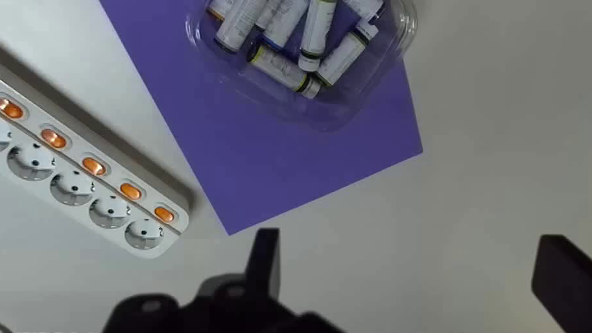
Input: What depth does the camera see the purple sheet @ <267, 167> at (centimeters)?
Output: It's 54.5 cm away.
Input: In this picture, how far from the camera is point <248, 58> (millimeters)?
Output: Depth: 467 mm.
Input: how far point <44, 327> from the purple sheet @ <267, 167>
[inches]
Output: About 13.2 in.
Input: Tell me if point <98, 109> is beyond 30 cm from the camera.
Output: Yep.
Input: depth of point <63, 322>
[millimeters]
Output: Its depth is about 585 mm.
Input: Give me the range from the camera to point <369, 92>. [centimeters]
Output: 51.8 cm from the camera.
